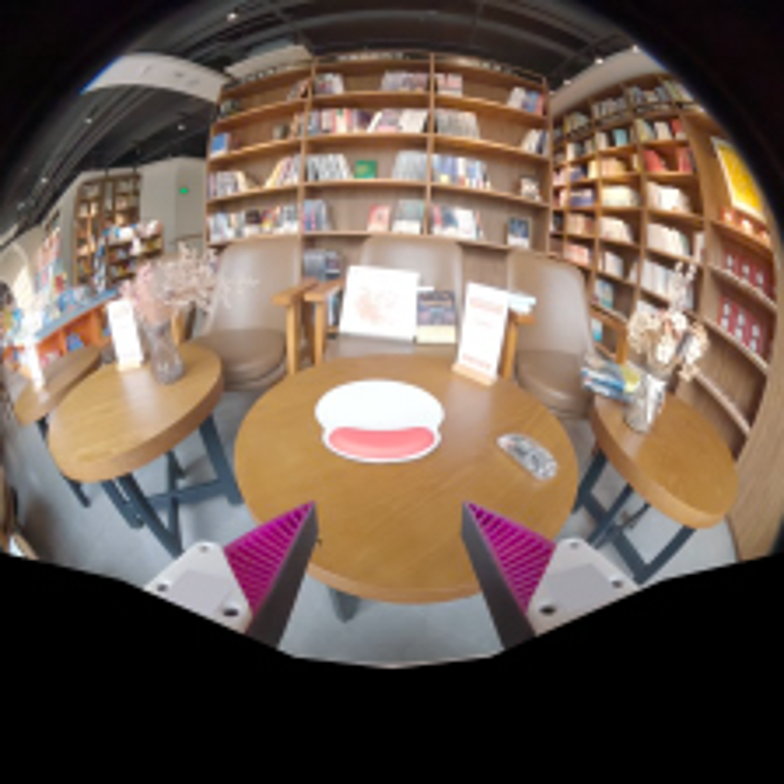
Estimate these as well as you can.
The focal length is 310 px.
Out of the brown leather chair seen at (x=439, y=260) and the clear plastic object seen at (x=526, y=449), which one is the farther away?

The brown leather chair

